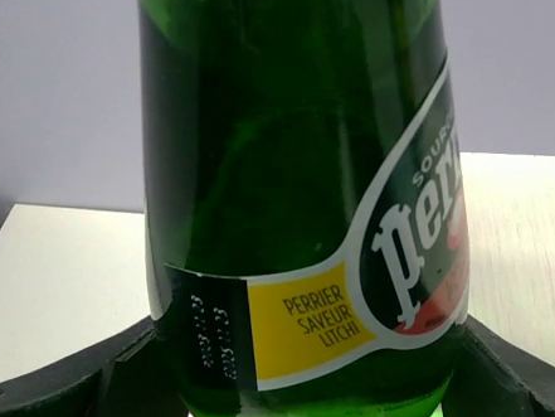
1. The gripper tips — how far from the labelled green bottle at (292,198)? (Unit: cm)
About 6.9 cm
